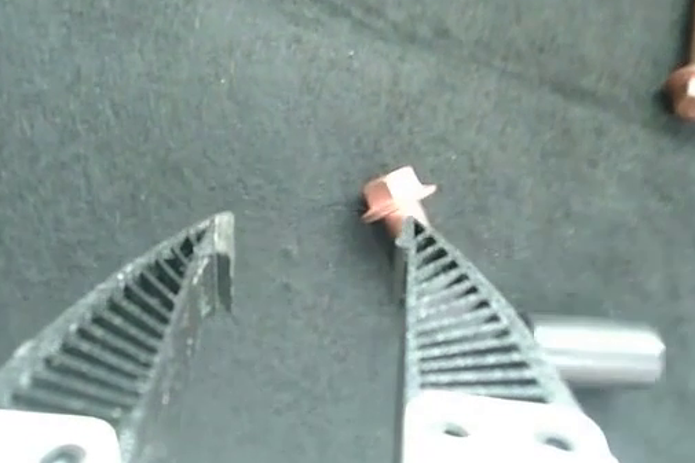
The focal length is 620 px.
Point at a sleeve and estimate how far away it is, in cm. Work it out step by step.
Location: (596, 349)
Edge pixels: (595, 386), (598, 318)
Span in pixels = √((598 - 595)² + (386 - 318)²) = 68 px
Actual span ≈ 1.7 cm
Distance = focal length · actual span / span in pixels = 620 · 1.7 / 68 = 15.5 cm
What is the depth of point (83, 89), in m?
0.173
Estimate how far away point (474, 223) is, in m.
0.178
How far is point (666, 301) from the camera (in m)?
0.180
